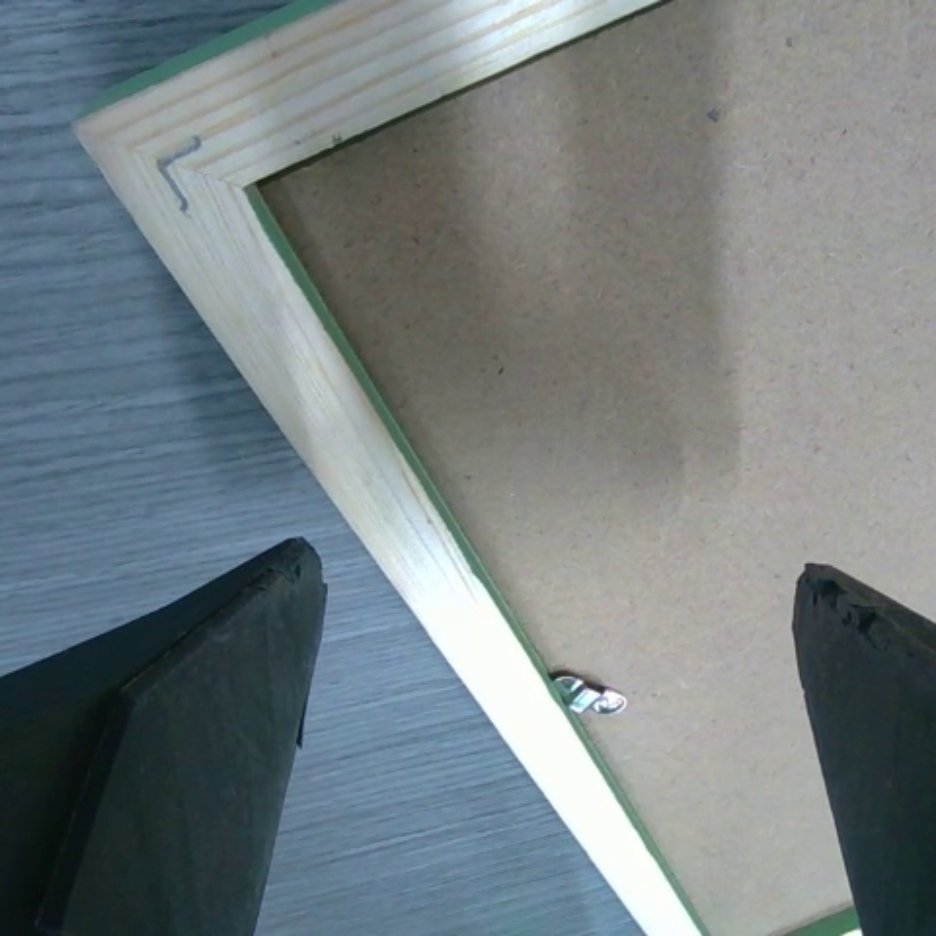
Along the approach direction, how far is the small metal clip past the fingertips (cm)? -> 1.1 cm.
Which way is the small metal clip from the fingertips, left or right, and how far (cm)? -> Right by 0.5 cm.
